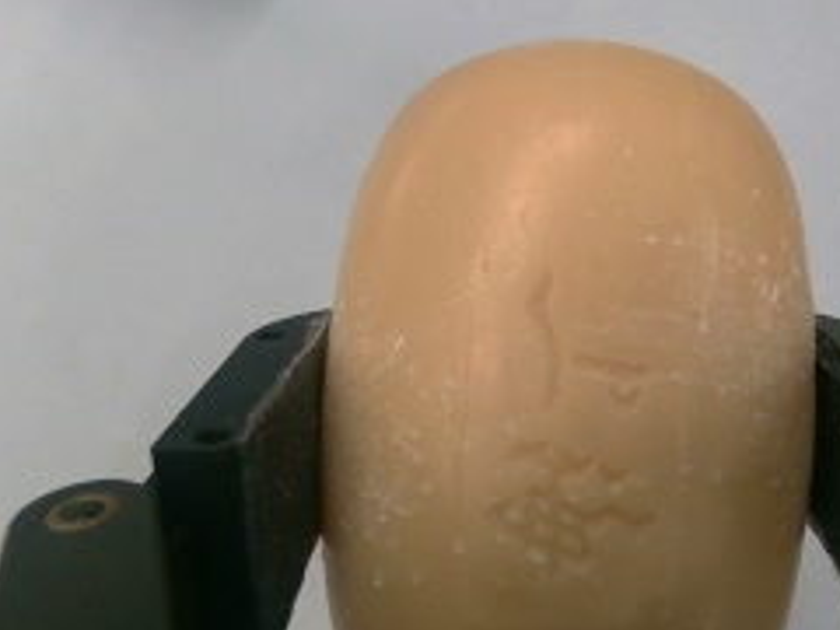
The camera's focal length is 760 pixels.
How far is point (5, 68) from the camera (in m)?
0.190
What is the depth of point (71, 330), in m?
0.182
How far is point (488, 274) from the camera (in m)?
0.080
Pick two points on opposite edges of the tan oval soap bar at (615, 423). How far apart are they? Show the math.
Actual size: about 5.7 cm
Edges: (325, 414), (808, 429)
Size in the image = sqrt((808 - 325)^2 + (429 - 414)^2) = 483 px
